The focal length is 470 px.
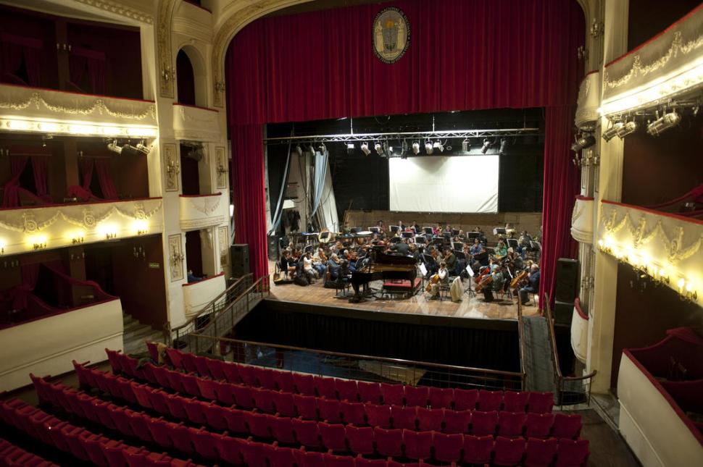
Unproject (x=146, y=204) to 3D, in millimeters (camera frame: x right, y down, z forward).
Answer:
(-5433, -767, 12523)

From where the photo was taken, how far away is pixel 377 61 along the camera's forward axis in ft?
44.4

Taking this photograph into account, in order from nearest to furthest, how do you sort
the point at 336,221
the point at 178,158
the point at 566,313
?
the point at 566,313
the point at 178,158
the point at 336,221

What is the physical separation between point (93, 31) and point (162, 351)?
361 inches

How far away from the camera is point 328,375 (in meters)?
12.2

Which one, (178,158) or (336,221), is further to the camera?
(336,221)

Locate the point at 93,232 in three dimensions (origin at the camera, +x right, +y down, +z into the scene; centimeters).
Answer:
(-624, -4, 1144)

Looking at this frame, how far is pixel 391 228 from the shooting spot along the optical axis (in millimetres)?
19688

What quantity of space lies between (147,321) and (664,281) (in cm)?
1244

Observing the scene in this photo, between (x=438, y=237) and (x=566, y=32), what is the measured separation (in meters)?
8.24

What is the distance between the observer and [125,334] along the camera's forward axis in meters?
13.0

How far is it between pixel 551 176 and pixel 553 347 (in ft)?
17.0

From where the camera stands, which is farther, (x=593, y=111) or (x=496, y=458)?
(x=593, y=111)

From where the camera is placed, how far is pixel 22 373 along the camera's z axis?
396 inches

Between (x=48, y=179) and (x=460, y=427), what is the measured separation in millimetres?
11463

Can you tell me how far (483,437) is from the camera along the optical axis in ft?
20.2

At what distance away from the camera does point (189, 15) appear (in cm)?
1370

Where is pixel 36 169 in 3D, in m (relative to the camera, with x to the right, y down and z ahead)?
(-7.81, -1.60, 11.75)

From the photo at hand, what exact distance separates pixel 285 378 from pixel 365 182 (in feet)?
49.2

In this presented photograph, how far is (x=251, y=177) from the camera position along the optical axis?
1596 centimetres

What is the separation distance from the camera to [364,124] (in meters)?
17.4

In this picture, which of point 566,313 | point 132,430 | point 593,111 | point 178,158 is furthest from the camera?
point 178,158

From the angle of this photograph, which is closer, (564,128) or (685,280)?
(685,280)
